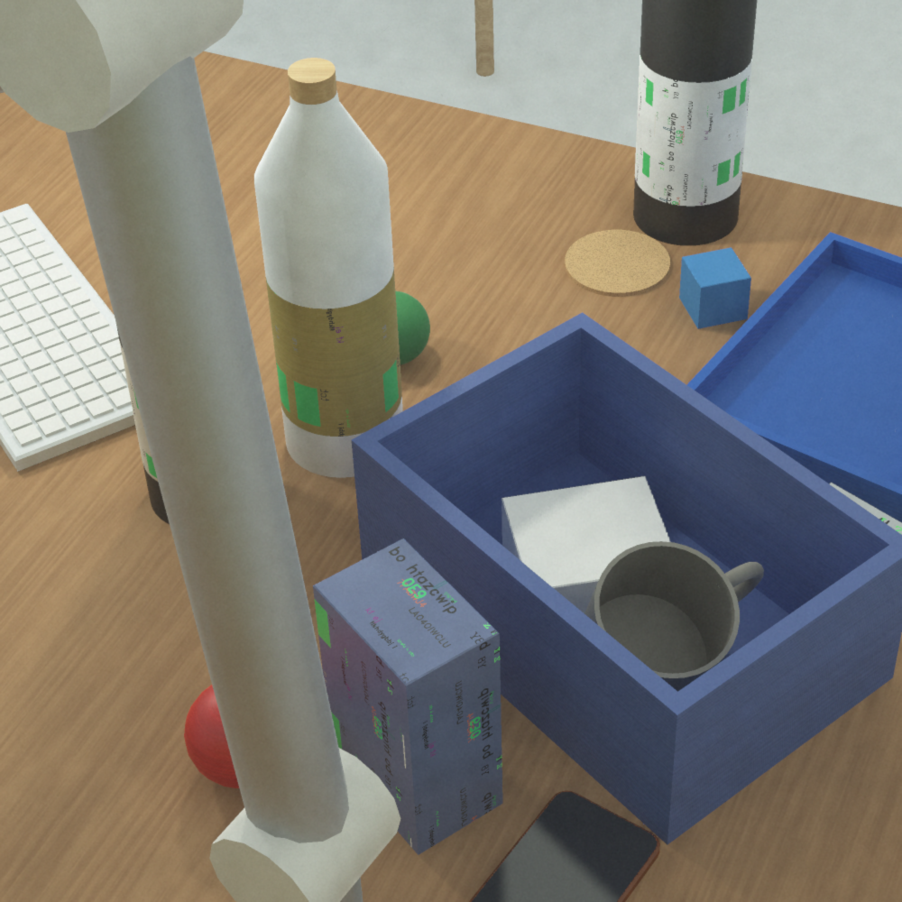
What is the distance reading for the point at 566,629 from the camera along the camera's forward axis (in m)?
1.104

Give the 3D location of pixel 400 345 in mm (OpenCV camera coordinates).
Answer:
(-38, -79, 1427)

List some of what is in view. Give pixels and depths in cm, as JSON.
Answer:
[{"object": "mug", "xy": [672, 607], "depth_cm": 120.8}, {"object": "box", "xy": [414, 689], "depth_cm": 102.9}]

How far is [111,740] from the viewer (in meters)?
1.199

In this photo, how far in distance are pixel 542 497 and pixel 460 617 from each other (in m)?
0.238

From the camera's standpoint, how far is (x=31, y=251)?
61.36 inches

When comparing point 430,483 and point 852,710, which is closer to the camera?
point 852,710

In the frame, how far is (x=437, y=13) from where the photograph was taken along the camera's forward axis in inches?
121.94

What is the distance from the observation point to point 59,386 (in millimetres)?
1430

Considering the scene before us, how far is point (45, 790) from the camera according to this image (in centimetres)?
117.1

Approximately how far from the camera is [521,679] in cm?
118.2

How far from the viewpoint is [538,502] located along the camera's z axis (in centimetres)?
127.6

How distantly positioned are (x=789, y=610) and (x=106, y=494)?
490 mm

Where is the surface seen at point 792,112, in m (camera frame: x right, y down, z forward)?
(0.513, -0.509, 2.847)

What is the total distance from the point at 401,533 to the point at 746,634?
236 millimetres

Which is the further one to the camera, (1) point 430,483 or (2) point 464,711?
(1) point 430,483

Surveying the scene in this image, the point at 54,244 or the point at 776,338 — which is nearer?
the point at 776,338

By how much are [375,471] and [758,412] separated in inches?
13.31
